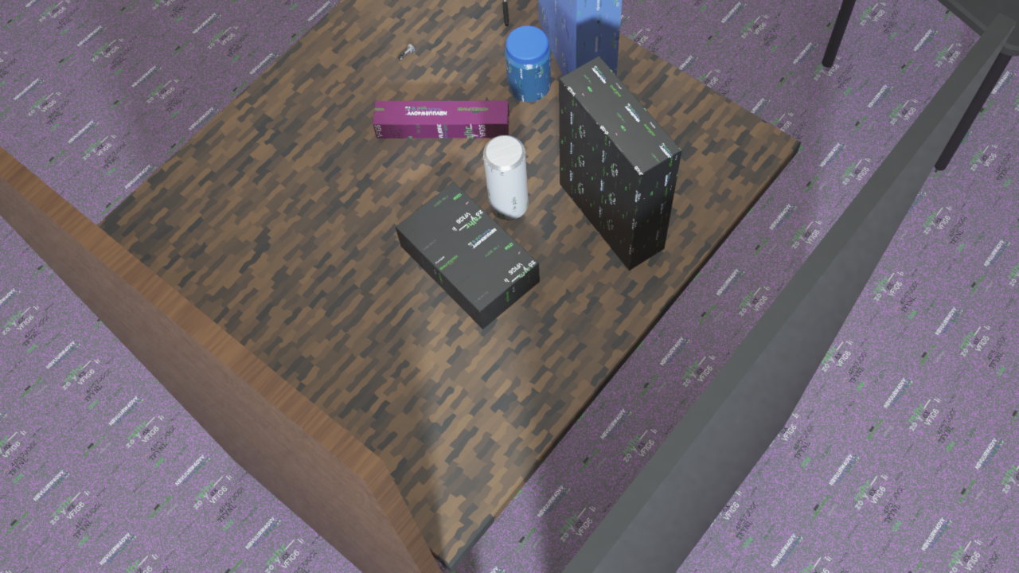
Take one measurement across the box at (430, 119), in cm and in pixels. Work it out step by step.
Actual size ≈ 18.9 cm
Edges: (373, 119), (509, 119)
Apparent size = 509 - 373 = 136 px
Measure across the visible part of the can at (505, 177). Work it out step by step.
Actual size ≈ 5.1 cm
Edges: (487, 179), (526, 176)
Apparent size = √((526 - 487)² + (179 - 176)²) = 39 px
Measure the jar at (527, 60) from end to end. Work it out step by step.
Actual size ≈ 10.6 cm
Edges: (526, 26), (530, 101)
Apparent size = √((530 - 526)² + (101 - 26)²) = 75 px
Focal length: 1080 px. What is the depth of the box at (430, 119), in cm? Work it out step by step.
Depth = focal length · actual size / apparent size = 1080 · 18.9 / 136 = 150.1 cm
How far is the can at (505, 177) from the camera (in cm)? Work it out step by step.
Depth = focal length · actual size / apparent size = 1080 · 5.1 / 39 = 141.2 cm
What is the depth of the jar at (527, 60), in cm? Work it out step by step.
Depth = focal length · actual size / apparent size = 1080 · 10.6 / 75 = 152.6 cm
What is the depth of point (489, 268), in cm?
137.1
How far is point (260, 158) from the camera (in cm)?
152.6
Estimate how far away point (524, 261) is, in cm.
137.3
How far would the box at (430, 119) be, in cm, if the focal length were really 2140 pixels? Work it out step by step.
Depth = focal length · actual size / apparent size = 2140 · 18.9 / 136 = 297.4 cm
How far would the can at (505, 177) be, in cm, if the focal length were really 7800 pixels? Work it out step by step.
Depth = focal length · actual size / apparent size = 7800 · 5.1 / 39 = 1020.0 cm
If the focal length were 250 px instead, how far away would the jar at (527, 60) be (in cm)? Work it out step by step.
Depth = focal length · actual size / apparent size = 250 · 10.6 / 75 = 35.3 cm
